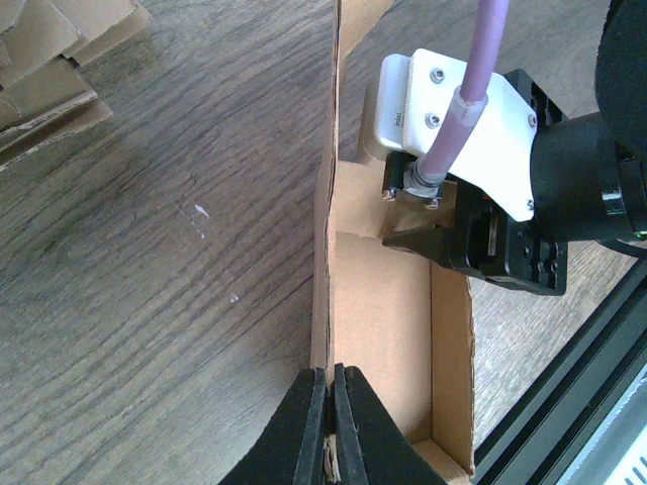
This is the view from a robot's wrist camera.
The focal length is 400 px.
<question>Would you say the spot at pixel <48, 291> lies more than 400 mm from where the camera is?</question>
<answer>No.</answer>
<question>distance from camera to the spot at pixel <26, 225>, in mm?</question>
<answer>244 mm.</answer>
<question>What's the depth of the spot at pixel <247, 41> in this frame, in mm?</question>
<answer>291 mm.</answer>
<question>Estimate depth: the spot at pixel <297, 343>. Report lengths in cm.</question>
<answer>27.2 cm.</answer>
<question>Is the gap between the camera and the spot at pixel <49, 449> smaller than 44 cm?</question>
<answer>Yes.</answer>
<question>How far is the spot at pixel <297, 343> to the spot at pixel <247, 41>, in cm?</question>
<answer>22.2 cm.</answer>
